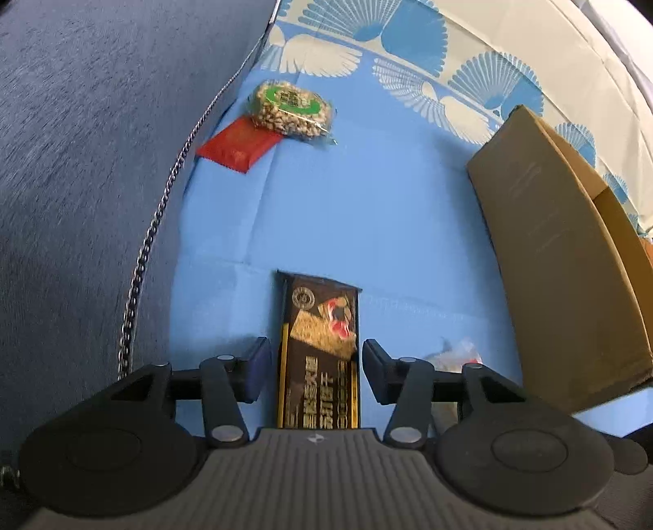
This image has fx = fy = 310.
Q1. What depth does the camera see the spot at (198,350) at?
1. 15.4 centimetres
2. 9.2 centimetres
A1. 1. 15.4 centimetres

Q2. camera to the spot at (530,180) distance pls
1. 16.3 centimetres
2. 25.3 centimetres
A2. 2. 25.3 centimetres

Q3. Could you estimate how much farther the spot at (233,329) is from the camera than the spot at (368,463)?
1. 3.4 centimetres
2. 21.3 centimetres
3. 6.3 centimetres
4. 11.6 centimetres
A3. 4. 11.6 centimetres

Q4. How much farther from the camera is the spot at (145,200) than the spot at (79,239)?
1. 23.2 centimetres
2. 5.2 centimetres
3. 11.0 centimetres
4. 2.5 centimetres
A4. 2. 5.2 centimetres

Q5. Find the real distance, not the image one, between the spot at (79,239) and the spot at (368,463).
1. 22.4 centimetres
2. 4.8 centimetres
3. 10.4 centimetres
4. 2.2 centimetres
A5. 3. 10.4 centimetres

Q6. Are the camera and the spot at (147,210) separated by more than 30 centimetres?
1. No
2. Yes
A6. 1. No

